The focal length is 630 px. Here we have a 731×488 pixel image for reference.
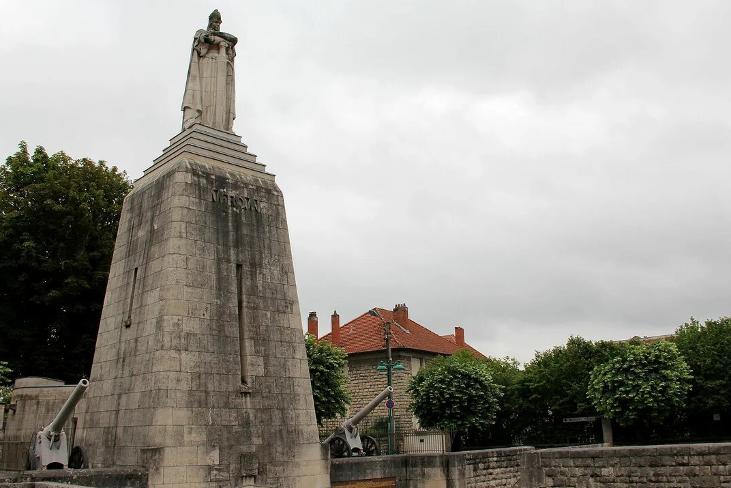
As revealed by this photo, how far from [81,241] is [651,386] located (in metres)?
25.0

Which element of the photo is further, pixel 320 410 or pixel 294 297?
pixel 320 410

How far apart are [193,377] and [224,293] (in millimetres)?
1945

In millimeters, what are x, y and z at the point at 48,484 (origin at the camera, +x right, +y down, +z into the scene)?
(-4337, 3287, 8583)

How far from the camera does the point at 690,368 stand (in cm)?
2811

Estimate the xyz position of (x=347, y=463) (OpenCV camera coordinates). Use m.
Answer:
(-0.43, 5.18, 14.92)

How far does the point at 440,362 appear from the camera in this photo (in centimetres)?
3690

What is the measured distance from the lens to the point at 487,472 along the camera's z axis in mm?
20406

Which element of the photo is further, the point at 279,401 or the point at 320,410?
the point at 320,410

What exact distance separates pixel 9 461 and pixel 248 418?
4.95 meters

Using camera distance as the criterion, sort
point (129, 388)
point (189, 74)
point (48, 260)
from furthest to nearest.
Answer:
point (48, 260)
point (189, 74)
point (129, 388)

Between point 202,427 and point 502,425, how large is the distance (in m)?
25.5

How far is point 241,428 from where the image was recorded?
1279 centimetres

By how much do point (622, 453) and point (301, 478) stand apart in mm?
6861

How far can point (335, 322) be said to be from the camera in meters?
44.0

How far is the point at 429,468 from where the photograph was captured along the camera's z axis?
17501 mm

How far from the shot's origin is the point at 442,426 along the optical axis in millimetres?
29784

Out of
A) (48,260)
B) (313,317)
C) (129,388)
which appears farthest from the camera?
(313,317)

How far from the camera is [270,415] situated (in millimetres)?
13394

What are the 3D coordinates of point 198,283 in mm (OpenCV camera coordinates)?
(-3456, 818, 13004)

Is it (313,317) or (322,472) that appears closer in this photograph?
(322,472)

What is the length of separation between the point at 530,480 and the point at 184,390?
8.13 meters

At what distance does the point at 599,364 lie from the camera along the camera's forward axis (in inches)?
1256
